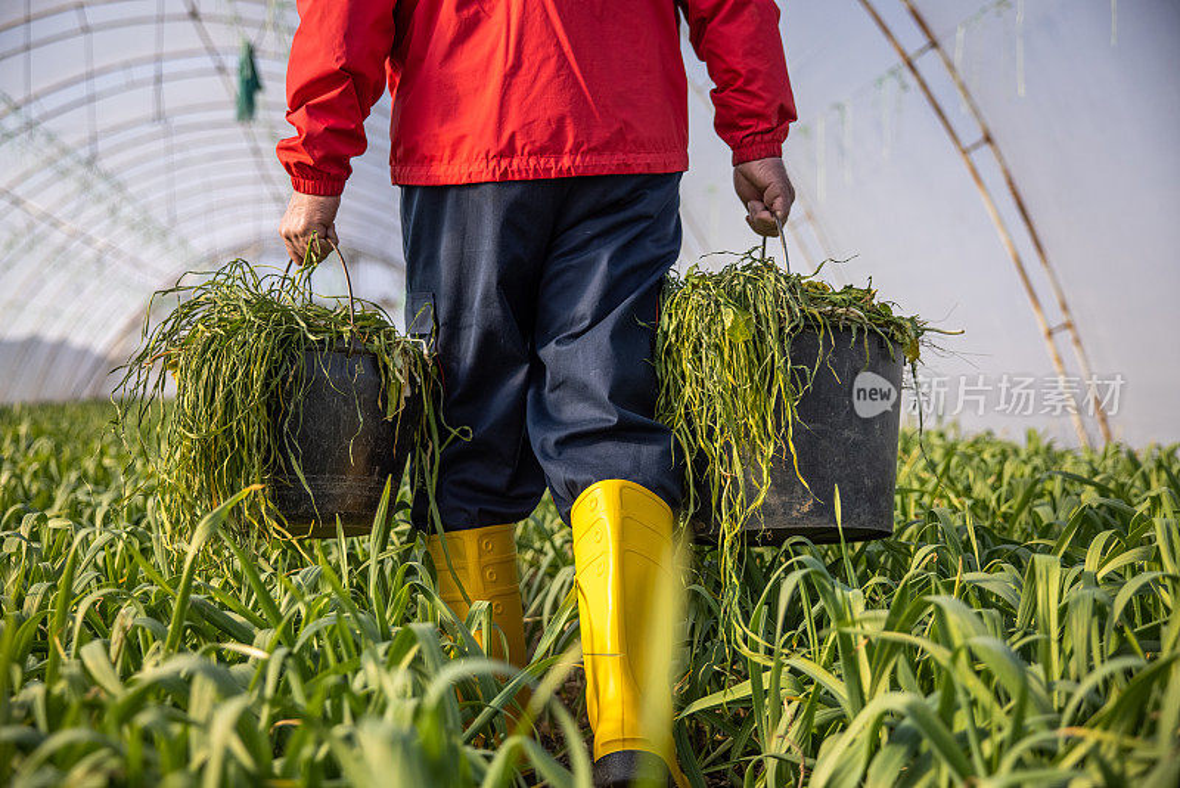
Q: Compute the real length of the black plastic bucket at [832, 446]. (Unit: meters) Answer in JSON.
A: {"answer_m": 0.34}
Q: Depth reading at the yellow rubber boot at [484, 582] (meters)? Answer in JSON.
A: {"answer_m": 1.78}
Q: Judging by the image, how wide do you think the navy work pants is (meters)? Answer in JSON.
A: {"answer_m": 0.37}
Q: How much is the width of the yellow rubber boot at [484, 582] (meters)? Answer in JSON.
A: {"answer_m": 0.12}
